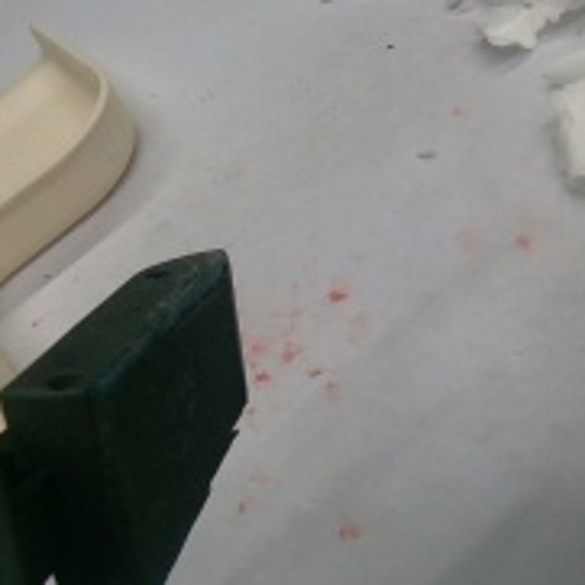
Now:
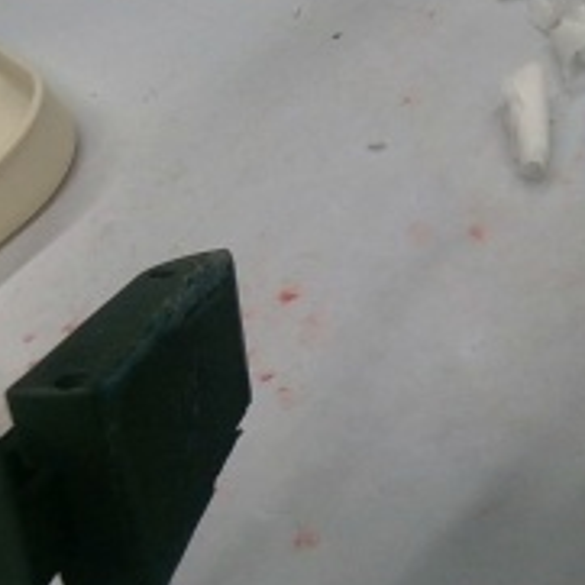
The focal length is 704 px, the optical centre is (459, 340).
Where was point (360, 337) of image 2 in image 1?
[407, 338]
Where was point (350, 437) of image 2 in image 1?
[396, 434]
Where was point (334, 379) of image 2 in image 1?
[381, 377]
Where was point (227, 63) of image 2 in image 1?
[283, 69]
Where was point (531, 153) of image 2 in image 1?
[579, 167]
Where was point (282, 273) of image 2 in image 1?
[332, 273]
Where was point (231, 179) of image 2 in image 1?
[284, 181]
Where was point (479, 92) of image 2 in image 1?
[529, 106]
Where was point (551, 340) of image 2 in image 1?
out of view
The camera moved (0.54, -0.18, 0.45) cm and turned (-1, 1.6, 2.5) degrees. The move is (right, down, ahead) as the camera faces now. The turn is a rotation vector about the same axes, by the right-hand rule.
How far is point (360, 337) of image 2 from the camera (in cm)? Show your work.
Match in image 1: (407, 338)
Lens distortion: small
Without the rotation = (407, 338) rotated by (1, -1.6, -2.5) degrees = (387, 328)
Disparity in x = 387 - 360 = 27 px
Pixels from centre = 387 - 459 = -72 px
Depth = (focal length * move right - pixels from centre * move ahead) / disparity = (704 * 0.54 - (-72) * 0.45) / 27 = (380.16 - (-32.4)) / 27 = 412.56 / 27 = 15.3 cm
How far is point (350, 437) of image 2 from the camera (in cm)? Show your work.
Match in image 1: (396, 434)
Lens distortion: small
Without the rotation = (396, 434) rotated by (1, -1.6, -2.5) degrees = (380, 425)
Disparity in x = 380 - 350 = 30 px
Pixels from centre = 380 - 459 = -79 px
Depth = (focal length * move right - pixels from centre * move ahead) / disparity = (704 * 0.54 - (-79) * 0.45) / 30 = (380.16 - (-35.55)) / 30 = 415.71 / 30 = 13.9 cm
